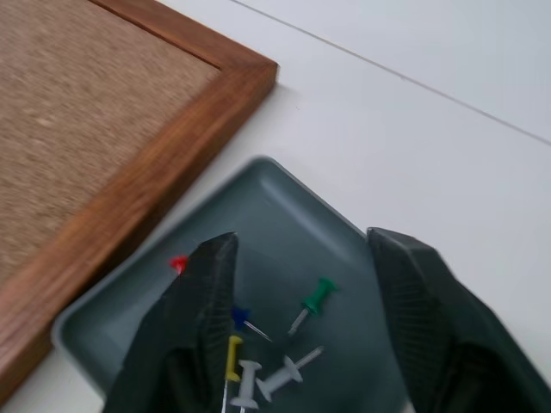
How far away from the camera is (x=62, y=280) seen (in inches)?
3.96

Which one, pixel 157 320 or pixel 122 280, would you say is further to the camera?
pixel 122 280

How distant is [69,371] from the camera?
0.10 meters

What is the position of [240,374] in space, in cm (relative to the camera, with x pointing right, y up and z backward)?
(-1.0, -5.2, -10.4)

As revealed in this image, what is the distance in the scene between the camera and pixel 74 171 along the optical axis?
0.12 meters

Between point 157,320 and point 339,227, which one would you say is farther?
point 339,227

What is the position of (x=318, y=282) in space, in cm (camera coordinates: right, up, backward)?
(1.6, -2.6, -11.9)

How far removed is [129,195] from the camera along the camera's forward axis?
0.12 m

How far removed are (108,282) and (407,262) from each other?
85mm

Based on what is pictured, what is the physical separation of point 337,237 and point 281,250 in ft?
0.07

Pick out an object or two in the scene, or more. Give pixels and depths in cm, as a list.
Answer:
- dark grey tray (284, 207): 12.9 cm

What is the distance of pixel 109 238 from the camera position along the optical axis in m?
0.11

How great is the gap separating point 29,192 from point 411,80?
18.2 cm

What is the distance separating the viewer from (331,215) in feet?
0.41

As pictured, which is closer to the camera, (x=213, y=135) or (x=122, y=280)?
(x=122, y=280)

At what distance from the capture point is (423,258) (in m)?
0.07

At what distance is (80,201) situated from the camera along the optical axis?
11.4 centimetres

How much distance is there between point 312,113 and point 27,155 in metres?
0.12
